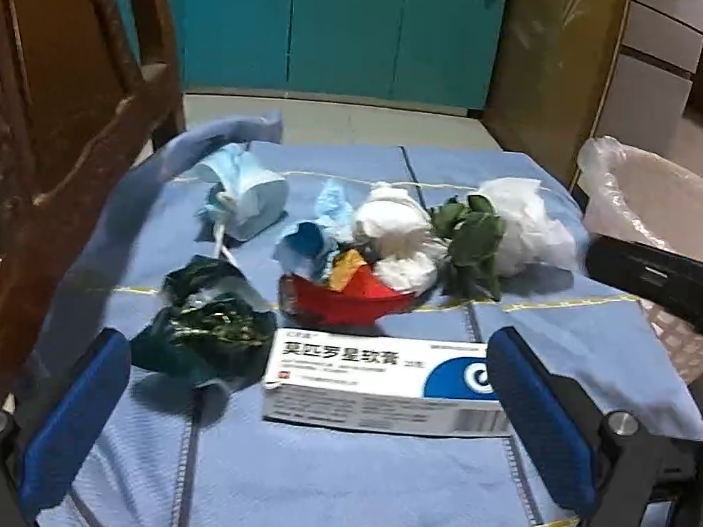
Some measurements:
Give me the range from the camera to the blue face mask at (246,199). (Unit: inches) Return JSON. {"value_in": 12.1}
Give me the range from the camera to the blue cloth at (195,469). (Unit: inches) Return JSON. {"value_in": 7.0}
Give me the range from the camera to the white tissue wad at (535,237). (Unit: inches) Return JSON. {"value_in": 10.4}
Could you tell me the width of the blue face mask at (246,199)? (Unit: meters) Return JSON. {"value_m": 0.070}
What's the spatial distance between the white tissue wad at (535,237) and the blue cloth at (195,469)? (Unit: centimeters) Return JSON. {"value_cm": 24.6}
